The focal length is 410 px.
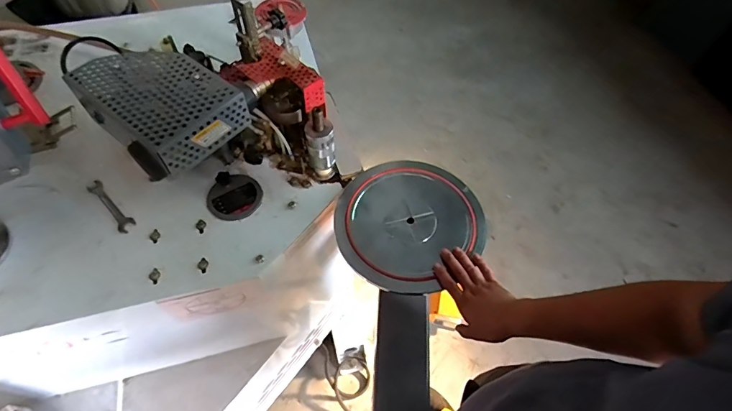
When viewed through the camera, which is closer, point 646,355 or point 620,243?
point 646,355

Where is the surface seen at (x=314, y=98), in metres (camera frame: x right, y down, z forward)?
(-0.095, -0.196, 0.760)

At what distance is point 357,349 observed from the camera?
1467 millimetres

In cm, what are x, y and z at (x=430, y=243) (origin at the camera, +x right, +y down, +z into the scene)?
(12.4, 7.3, 79.7)

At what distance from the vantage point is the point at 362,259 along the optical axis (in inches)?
30.04

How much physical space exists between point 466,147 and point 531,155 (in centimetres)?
35.8

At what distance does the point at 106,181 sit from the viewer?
2.759 ft

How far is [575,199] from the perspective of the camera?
209.0cm

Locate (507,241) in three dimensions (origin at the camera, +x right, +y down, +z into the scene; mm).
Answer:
(622, 160, 1818)

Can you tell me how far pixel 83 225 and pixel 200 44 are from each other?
60.1 centimetres

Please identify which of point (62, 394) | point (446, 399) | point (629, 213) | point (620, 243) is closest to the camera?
point (62, 394)

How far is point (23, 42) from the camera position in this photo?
108.2 cm

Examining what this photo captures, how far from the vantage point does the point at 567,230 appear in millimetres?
1945

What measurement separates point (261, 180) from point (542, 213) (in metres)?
1.541

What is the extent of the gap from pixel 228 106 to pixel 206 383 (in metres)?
0.695

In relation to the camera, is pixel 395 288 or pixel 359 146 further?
pixel 359 146

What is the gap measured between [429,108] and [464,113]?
0.692ft

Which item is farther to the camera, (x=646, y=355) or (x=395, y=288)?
(x=395, y=288)

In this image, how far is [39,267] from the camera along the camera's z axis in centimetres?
73.2

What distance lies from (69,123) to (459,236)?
0.877m

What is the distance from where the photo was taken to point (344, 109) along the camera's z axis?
7.081 feet

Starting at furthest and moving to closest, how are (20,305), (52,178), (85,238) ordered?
(52,178) → (85,238) → (20,305)

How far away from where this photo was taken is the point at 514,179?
203.8 cm
